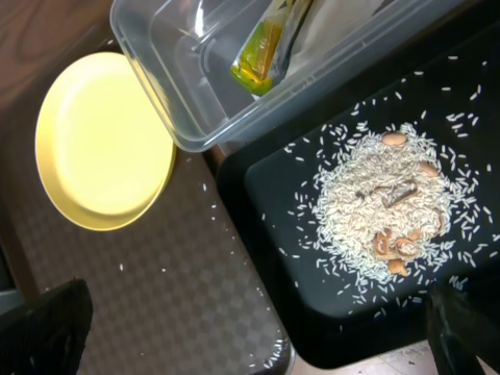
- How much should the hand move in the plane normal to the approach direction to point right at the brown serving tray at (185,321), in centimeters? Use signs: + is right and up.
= (-6.9, -19.6)
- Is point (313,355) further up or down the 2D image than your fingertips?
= down
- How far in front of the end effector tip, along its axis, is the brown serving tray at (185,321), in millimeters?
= 182
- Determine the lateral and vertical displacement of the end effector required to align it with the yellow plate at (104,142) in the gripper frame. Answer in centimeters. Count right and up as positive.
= (-16.6, -3.9)
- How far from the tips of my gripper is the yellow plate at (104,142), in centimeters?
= 33.2
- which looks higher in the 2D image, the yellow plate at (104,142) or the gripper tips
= the yellow plate at (104,142)
